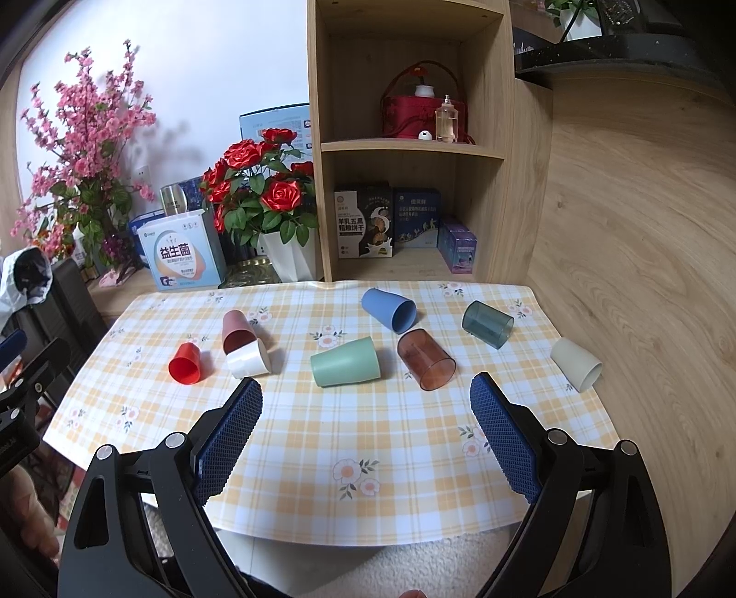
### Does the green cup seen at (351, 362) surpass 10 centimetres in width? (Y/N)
N

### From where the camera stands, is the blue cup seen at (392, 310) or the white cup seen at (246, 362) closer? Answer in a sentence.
In the comparison between the blue cup seen at (392, 310) and the white cup seen at (246, 362), the closer to the camera is the white cup.

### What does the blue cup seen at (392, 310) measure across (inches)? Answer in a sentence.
The true width of the blue cup seen at (392, 310) is 2.5 inches.

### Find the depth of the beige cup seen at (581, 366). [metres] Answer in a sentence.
Looking through the camera, the beige cup seen at (581, 366) is about 0.394 metres away.

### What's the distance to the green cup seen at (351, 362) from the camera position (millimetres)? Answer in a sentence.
In camera coordinates, the green cup seen at (351, 362) has a depth of 438 millimetres.

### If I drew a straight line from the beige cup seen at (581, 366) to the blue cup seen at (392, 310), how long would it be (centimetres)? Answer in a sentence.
A string stretched from the beige cup seen at (581, 366) to the blue cup seen at (392, 310) would measure 38.1 centimetres.

